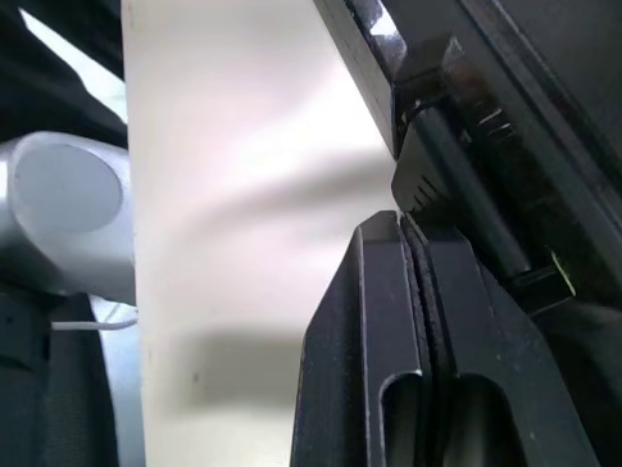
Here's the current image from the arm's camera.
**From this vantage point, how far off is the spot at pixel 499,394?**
About 0.058m

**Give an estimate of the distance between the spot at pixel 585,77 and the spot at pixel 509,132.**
About 0.015m

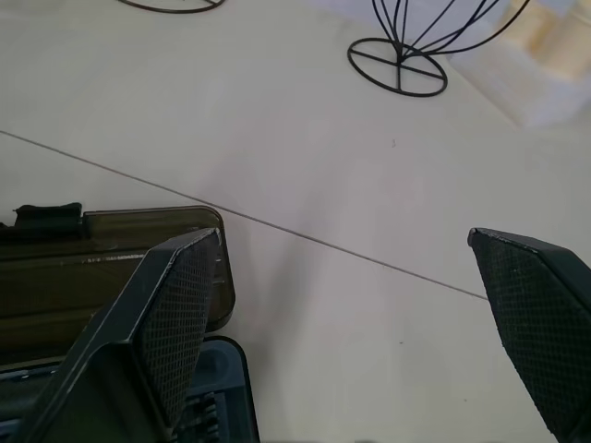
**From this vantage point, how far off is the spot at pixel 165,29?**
About 0.387m

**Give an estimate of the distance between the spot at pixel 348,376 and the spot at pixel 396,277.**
About 0.078m

